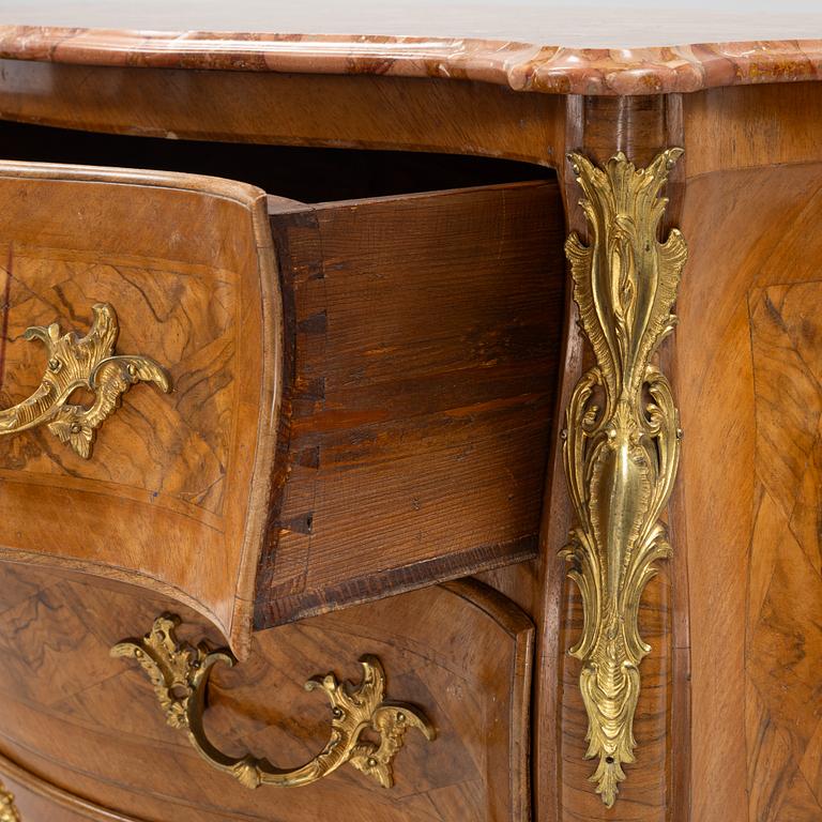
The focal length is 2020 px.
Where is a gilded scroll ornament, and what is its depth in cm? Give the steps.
Position in the image: (622, 438)
Endpoints: (606, 802), (622, 154)
Span in pixels = sqrt((622 - 606)^2 + (802 - 154)^2) = 648 px
True span: about 26.8 cm
Distance from the camera = focal length * true span / span in pixels = 2020 * 26.8 / 648 = 83.5 cm
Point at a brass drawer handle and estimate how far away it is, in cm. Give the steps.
Position in the image: (253, 772)
Endpoints: (111, 653), (432, 736)
Span in pixels = sqrt((432 - 111)^2 + (736 - 653)^2) = 332 px
True span: about 16.7 cm
Distance from the camera = focal length * true span / span in pixels = 2020 * 16.7 / 332 = 101.6 cm
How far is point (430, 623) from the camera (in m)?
0.973
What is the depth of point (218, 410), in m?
0.828
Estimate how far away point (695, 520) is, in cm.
86.9
